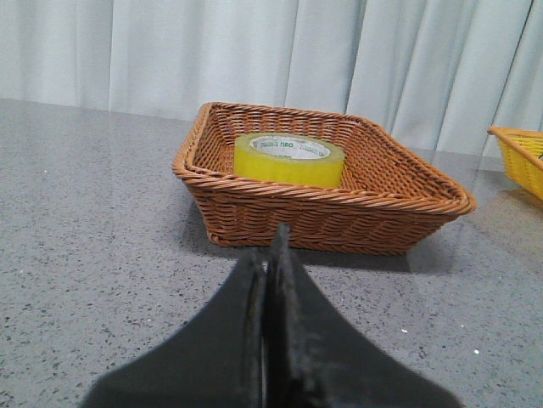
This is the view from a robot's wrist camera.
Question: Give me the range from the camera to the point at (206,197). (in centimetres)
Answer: around 30.7 cm

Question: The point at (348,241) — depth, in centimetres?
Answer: around 34.0 cm

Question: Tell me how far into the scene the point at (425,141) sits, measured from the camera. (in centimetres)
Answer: around 81.5 cm

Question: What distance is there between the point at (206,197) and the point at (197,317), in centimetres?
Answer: around 22.8 cm

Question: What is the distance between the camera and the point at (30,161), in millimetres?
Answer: around 473 mm

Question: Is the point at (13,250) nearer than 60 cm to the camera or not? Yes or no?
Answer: yes

